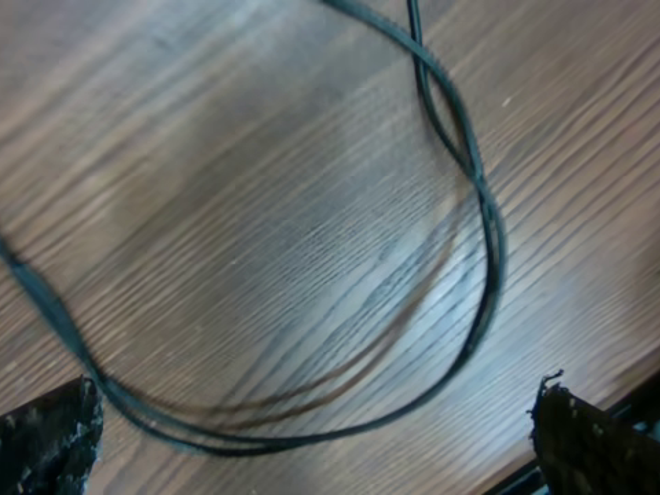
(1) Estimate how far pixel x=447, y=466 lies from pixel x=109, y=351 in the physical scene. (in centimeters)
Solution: My estimate is 23.1 centimeters.
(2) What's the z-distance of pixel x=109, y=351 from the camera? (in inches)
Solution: That's 9.3 inches.
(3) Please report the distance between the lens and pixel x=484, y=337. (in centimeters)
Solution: Approximately 27.1 centimeters.
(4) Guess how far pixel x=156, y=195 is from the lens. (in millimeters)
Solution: Depth: 210 millimeters.
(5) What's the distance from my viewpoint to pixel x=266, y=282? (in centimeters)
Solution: 23.5 centimeters.
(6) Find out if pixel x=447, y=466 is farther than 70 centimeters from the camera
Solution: no
